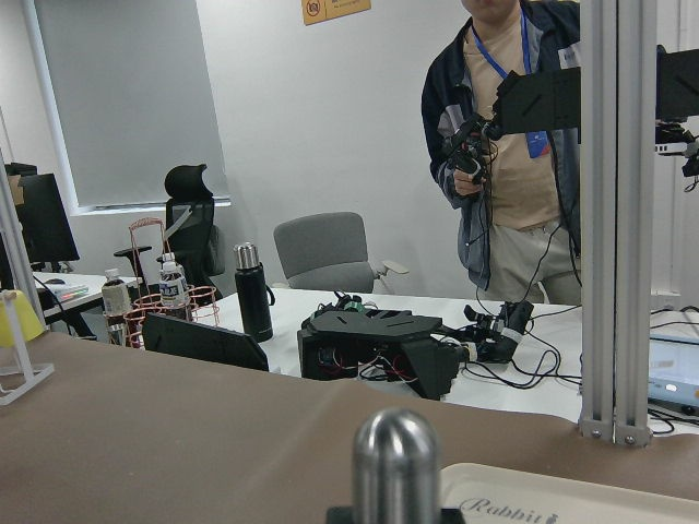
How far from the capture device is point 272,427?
0.664 metres

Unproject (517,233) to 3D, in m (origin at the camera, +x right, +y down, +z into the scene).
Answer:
(0.498, -0.082, 1.515)

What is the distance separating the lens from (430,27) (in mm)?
2374

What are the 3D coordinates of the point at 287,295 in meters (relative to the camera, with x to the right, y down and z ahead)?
(-0.200, 0.111, 1.601)

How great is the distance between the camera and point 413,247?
107.04 inches

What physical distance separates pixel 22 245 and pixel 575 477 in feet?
3.811

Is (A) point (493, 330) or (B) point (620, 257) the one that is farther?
(A) point (493, 330)

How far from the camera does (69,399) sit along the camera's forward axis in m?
0.823

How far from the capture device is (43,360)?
1005mm

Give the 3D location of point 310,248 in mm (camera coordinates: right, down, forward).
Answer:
(-184, -55, 2318)

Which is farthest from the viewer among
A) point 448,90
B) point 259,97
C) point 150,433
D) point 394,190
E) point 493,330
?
point 259,97

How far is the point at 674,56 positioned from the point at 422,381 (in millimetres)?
762

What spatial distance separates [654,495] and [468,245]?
46.49 inches

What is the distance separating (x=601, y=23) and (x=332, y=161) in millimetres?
2398

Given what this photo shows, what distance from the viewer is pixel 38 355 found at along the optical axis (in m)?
1.043

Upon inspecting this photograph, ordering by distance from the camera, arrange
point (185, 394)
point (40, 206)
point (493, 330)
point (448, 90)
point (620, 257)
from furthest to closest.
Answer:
point (40, 206) → point (448, 90) → point (493, 330) → point (185, 394) → point (620, 257)

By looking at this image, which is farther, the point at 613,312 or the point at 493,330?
the point at 493,330

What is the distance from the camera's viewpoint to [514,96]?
107.7 centimetres

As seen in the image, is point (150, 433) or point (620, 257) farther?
point (150, 433)

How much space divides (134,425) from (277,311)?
2.473 feet

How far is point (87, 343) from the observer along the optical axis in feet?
3.524

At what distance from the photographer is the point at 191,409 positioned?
737 millimetres

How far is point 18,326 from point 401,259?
2.090 m
